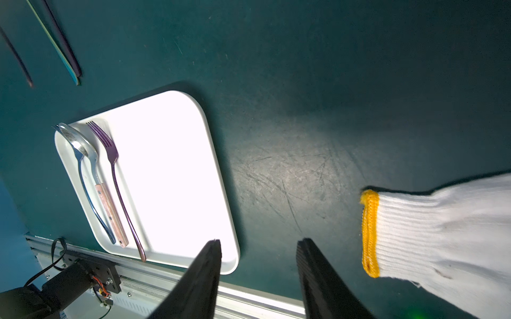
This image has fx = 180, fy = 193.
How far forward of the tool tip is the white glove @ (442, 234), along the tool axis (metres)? 0.040 m
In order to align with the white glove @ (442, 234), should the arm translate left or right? Right
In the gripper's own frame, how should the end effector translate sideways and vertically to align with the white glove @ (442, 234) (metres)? Right by 0.143 m, down by 0.027 m
